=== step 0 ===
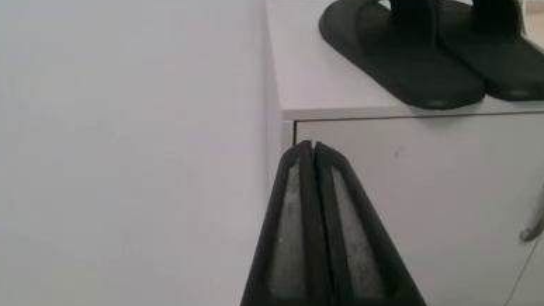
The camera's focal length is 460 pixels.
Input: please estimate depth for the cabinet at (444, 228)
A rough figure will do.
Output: roughly 34 cm
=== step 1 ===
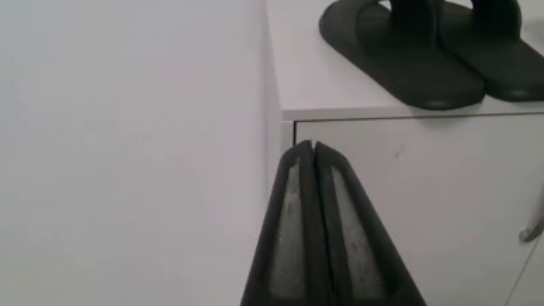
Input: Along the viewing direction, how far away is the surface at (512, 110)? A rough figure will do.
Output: roughly 29 cm
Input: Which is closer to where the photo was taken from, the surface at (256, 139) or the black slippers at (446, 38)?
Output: the black slippers at (446, 38)
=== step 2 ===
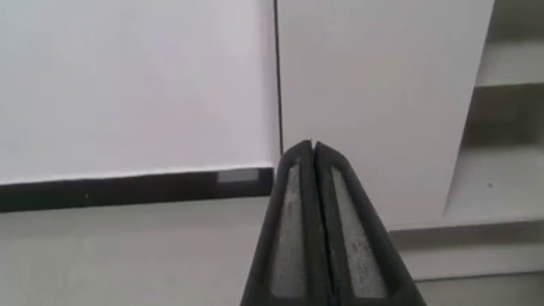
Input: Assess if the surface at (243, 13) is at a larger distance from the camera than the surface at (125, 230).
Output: nope
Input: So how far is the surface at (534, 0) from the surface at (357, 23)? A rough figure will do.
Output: roughly 37 cm
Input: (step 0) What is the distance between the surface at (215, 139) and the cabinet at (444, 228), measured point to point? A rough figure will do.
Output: roughly 30 cm
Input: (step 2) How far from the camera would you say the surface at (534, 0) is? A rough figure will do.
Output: roughly 64 cm
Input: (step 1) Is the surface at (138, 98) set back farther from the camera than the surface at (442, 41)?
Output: yep
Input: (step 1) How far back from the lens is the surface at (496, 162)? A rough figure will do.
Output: roughly 31 cm
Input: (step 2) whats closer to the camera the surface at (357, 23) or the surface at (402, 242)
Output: the surface at (357, 23)
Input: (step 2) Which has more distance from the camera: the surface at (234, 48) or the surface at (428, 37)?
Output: the surface at (234, 48)
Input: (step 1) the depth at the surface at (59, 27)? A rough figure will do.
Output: roughly 47 cm
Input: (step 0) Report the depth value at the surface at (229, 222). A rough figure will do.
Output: roughly 63 cm
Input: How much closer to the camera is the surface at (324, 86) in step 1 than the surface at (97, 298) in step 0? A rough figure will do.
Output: 40 cm
